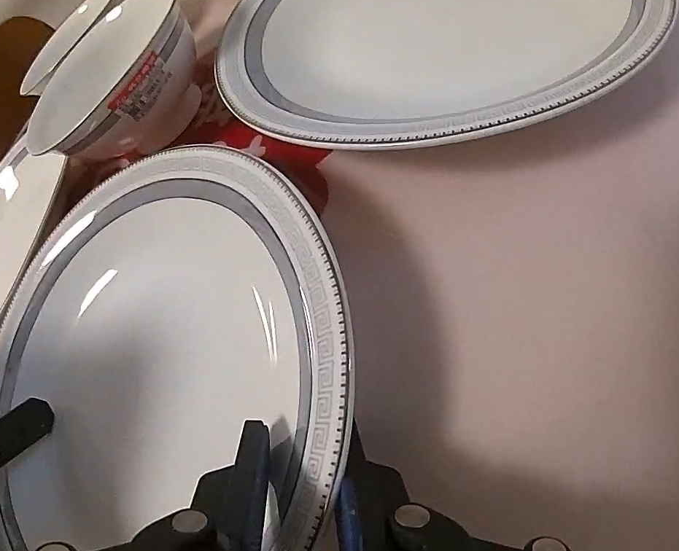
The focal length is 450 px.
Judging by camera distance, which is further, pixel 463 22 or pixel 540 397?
pixel 463 22

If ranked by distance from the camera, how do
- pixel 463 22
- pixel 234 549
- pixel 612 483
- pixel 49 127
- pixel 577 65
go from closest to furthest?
pixel 234 549
pixel 612 483
pixel 577 65
pixel 463 22
pixel 49 127

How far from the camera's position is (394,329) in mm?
127

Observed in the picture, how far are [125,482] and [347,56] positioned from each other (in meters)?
0.199

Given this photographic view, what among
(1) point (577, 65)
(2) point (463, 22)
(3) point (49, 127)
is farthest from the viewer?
(3) point (49, 127)

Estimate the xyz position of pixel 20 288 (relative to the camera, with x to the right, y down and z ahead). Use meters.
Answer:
(-0.159, 0.003, 0.186)

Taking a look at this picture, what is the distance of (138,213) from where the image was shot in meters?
0.176

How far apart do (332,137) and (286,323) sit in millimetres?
61

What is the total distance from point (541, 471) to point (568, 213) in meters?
0.073

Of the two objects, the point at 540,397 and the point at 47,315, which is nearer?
the point at 540,397

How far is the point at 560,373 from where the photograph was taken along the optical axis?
4.12 inches

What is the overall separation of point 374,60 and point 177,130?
109 millimetres

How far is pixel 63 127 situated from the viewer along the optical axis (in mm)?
216

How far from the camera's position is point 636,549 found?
79mm

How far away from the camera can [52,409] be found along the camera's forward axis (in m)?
0.172

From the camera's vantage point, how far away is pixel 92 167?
9.80 inches

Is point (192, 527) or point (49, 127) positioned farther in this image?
point (49, 127)

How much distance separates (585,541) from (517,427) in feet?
0.119

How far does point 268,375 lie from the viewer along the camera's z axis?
5.19 inches

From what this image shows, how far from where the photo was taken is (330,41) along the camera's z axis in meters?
0.192

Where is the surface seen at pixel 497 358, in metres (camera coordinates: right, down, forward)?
(0.042, 0.021, 0.112)

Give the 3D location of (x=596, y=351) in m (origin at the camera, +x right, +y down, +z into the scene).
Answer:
(0.068, 0.018, 0.104)

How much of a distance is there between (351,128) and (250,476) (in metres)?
0.109
